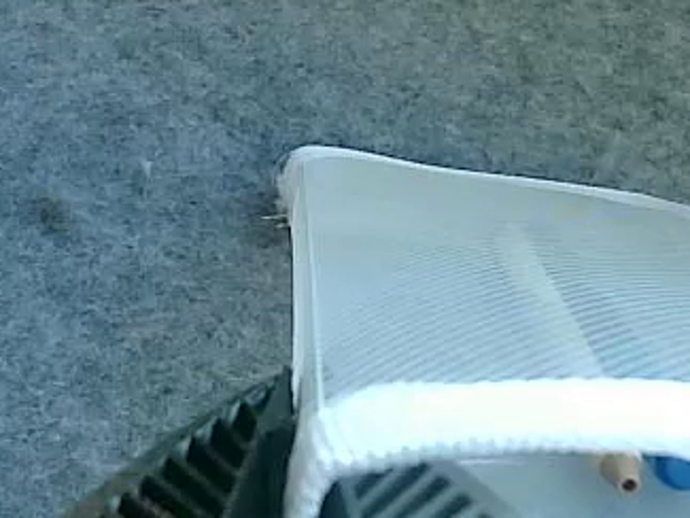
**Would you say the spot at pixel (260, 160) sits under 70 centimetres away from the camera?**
yes

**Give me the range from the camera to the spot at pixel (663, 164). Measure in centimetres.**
32.2 centimetres

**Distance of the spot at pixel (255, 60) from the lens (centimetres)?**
31.7 centimetres

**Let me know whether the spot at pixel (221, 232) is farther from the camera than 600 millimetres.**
no

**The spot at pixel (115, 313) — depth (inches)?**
10.8 inches

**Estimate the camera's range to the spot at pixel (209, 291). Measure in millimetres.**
281 millimetres

